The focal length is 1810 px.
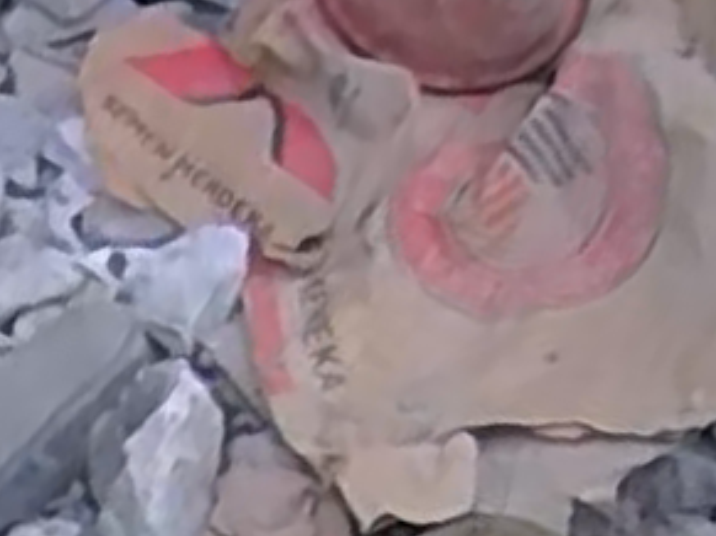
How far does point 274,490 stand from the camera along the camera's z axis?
125.8 cm

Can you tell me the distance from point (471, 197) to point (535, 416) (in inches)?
11.58

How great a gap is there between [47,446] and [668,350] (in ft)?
1.434

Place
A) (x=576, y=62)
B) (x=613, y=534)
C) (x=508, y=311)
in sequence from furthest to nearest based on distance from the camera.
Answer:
(x=576, y=62)
(x=508, y=311)
(x=613, y=534)

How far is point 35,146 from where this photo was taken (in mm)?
1672

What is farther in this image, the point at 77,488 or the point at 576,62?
the point at 576,62

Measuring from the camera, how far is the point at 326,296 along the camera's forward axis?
1.452m

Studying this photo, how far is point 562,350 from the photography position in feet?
4.373

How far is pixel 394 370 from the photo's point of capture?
1.345m

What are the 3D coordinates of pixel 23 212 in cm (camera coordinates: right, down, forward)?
(-28.9, -4.8, 156.9)

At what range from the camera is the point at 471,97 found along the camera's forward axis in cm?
165.0

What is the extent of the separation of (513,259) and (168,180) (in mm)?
348

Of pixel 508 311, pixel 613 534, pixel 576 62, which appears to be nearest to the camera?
pixel 613 534

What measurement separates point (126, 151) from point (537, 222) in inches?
16.03

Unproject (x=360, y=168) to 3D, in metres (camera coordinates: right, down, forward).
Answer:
(0.002, -0.086, 1.581)

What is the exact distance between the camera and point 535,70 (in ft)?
5.442

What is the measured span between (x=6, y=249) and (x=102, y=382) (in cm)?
36.6

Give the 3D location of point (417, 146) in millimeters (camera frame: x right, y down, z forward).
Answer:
(50, -103, 1535)

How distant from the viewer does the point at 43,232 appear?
155.6 centimetres

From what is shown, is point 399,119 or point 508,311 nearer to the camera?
point 508,311

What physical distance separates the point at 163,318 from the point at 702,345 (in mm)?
431

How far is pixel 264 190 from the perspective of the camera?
158.6 cm

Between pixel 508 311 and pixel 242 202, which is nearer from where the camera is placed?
pixel 508 311
